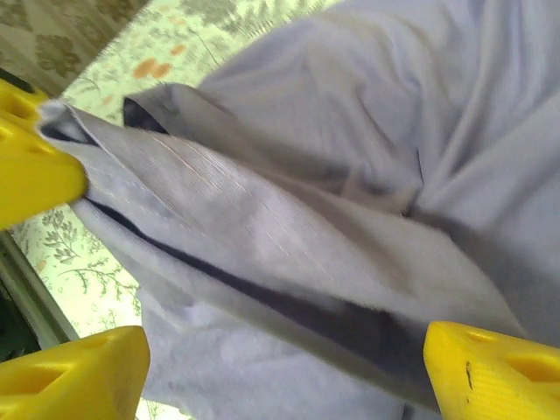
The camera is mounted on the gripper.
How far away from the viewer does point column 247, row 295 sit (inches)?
5.2 inches.

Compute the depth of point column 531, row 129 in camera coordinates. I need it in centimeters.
19.2 centimeters.

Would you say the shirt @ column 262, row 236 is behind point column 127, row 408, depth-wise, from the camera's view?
Yes.

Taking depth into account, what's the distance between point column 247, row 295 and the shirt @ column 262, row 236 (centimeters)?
2.9 centimeters.

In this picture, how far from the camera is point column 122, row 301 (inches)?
11.5 inches.

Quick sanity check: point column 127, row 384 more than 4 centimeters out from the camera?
Yes.

